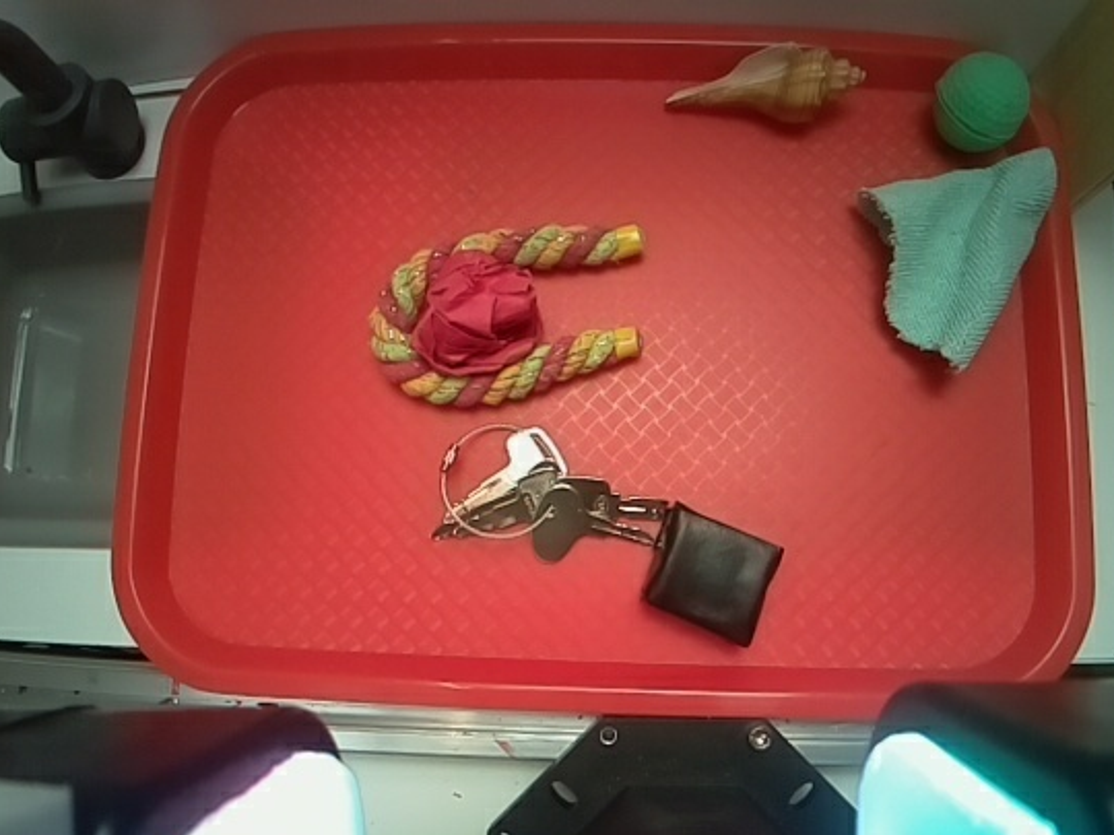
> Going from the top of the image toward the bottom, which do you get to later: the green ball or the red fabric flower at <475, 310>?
the red fabric flower
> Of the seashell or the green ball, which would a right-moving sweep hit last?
the green ball
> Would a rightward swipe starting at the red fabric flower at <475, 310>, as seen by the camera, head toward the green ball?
yes
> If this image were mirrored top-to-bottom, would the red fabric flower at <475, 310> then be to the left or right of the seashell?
left
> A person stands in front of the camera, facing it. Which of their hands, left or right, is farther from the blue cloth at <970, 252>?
right
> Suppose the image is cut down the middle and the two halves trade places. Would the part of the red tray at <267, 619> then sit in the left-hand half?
no
